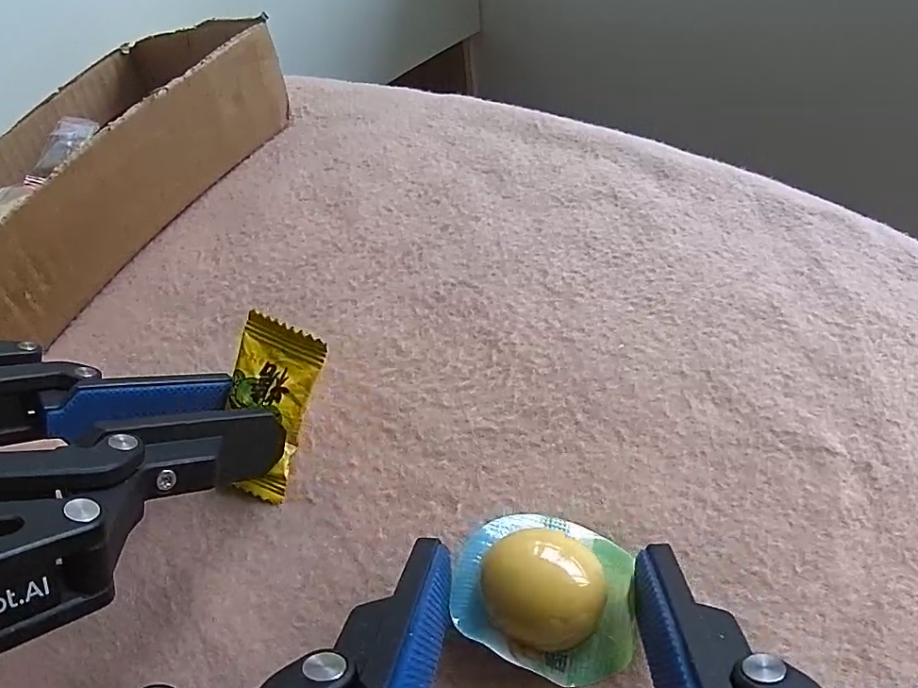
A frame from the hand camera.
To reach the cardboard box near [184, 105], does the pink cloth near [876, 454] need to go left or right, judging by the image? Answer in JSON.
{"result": "left"}
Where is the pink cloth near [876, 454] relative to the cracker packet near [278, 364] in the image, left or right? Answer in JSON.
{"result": "right"}
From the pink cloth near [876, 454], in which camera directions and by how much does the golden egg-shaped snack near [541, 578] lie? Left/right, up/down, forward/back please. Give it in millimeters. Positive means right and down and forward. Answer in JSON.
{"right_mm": -95, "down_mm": 20, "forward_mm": -34}
